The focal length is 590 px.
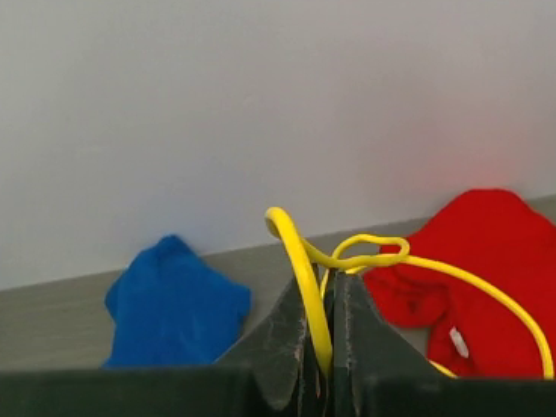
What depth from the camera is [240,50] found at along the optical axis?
1.763ft

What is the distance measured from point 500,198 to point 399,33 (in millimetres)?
233

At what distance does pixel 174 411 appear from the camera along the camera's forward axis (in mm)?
38

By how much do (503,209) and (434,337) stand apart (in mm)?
169

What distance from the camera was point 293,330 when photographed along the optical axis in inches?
4.04

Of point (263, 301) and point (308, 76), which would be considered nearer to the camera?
point (308, 76)

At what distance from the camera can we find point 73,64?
0.551m

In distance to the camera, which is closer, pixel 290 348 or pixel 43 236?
pixel 290 348

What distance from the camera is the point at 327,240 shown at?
27.88 inches

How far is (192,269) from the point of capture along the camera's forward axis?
676mm

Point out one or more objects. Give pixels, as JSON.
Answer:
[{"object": "yellow cable", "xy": [481, 283]}]

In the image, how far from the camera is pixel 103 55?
544mm

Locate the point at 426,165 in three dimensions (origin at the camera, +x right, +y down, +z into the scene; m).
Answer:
(0.163, -0.047, 0.633)

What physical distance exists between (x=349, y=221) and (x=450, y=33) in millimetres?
259

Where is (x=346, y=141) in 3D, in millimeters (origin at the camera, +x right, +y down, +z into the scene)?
(72, -69, 612)

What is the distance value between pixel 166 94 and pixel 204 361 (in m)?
0.268

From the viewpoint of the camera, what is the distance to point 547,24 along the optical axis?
50.8 centimetres

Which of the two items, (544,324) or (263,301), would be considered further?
(263,301)
